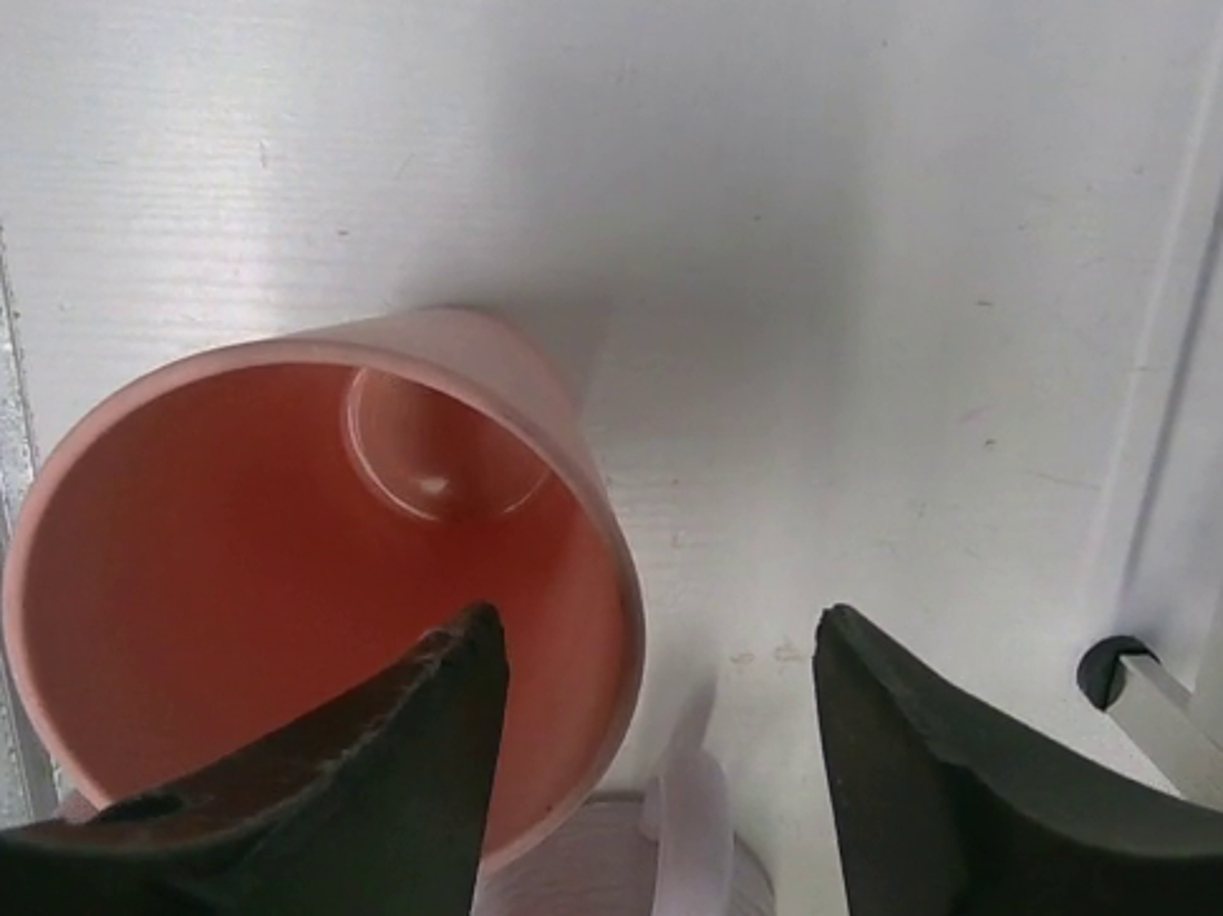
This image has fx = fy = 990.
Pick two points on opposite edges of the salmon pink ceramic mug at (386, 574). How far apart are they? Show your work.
Real size: about 8.2 cm
Opposite edges: (22, 516), (642, 615)
Size in the image = sqrt((642 - 22)^2 + (615 - 516)^2) = 628 px
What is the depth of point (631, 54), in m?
0.230
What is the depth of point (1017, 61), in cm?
23.6
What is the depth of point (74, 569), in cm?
13.8
